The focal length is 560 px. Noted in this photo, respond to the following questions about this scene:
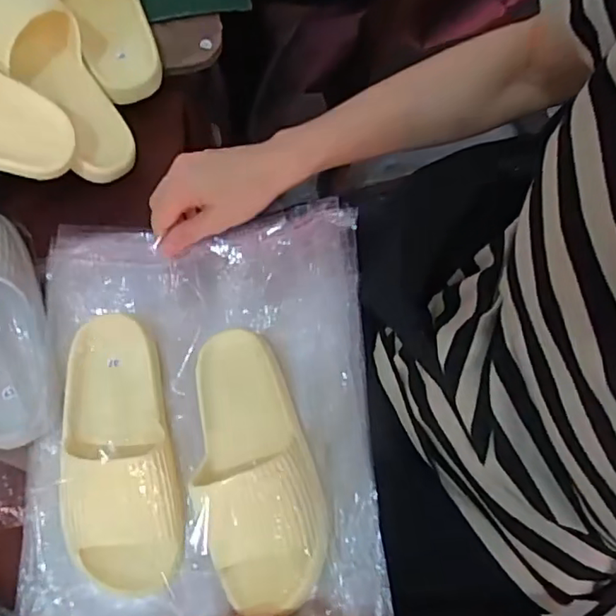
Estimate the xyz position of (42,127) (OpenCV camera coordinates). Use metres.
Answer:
(-0.255, -0.171, 0.532)

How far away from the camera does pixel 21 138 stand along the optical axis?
0.525 meters

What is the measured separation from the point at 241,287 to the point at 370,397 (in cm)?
17.7

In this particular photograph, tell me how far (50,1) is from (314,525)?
585 millimetres

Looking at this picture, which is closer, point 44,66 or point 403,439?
point 403,439

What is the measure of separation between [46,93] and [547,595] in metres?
0.656

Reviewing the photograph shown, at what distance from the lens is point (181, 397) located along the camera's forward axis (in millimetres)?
527

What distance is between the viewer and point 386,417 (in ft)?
1.585

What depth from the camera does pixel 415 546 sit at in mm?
469

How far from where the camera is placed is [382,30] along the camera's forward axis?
828mm

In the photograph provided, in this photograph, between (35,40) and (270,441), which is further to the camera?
(35,40)

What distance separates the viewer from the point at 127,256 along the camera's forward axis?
21.76 inches

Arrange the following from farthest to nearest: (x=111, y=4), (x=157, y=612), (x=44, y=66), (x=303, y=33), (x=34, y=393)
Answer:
(x=303, y=33)
(x=111, y=4)
(x=44, y=66)
(x=34, y=393)
(x=157, y=612)

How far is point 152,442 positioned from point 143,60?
1.418 feet

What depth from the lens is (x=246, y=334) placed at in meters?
0.527

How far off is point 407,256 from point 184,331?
22.7cm

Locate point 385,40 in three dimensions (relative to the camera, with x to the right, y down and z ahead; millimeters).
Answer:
(107, -376, 840)

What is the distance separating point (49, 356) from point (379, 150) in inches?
14.14

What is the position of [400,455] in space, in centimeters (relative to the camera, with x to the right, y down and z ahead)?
(8.0, 12.8, 47.8)

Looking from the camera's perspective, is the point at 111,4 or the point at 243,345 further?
the point at 111,4

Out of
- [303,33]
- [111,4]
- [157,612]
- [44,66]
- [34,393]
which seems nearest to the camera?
[157,612]

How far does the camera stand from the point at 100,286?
1.796 ft

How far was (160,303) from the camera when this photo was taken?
552 mm
